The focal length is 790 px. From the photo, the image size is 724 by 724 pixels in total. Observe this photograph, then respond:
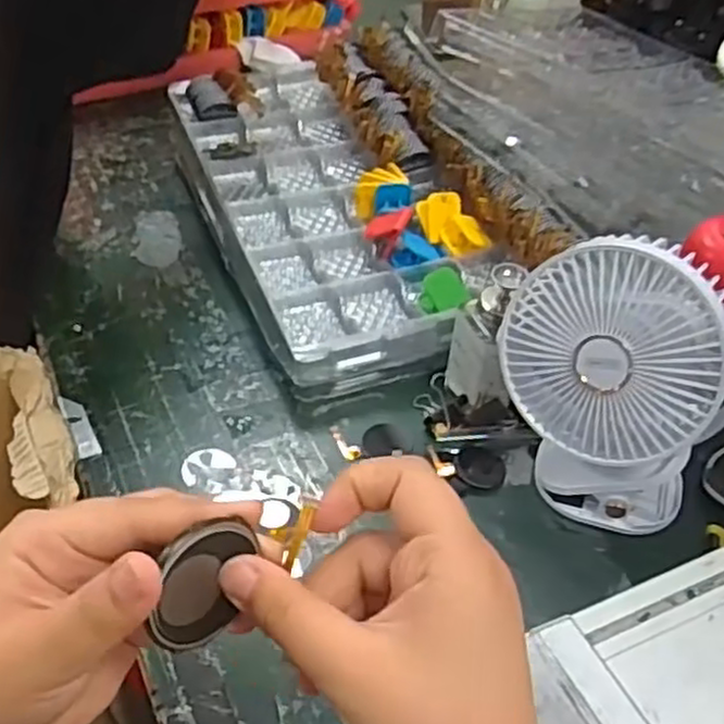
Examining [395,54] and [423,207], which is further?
[395,54]

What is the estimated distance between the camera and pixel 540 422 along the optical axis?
559 millimetres

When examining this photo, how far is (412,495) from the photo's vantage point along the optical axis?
0.818 ft

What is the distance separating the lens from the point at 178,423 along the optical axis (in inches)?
25.26

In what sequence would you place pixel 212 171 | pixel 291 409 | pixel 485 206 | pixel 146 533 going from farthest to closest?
pixel 212 171 → pixel 485 206 → pixel 291 409 → pixel 146 533

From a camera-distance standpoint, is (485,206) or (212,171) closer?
(485,206)

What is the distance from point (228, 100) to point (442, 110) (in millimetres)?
230

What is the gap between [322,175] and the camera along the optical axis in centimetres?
85.5

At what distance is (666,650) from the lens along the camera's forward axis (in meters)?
0.351

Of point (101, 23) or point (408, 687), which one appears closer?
point (408, 687)

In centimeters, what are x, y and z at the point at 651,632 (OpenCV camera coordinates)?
(13.7, 12.8, 35.8)

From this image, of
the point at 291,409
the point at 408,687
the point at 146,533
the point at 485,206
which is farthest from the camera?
the point at 485,206

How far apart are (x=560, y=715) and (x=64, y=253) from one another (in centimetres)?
66.9

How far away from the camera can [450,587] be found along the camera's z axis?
231mm

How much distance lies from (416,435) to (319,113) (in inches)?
17.24

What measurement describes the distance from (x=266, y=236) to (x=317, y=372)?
18.8 cm

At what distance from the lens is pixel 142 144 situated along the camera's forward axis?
962mm

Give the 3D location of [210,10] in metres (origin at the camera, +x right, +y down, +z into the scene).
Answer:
(-0.187, -0.419, 1.049)

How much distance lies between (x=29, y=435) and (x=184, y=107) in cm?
45.1

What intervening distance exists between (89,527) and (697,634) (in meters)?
0.281

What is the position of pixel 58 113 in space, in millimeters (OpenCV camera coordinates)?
(-250, -198, 688)

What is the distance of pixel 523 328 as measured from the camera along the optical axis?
21.59 inches

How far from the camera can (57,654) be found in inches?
8.85
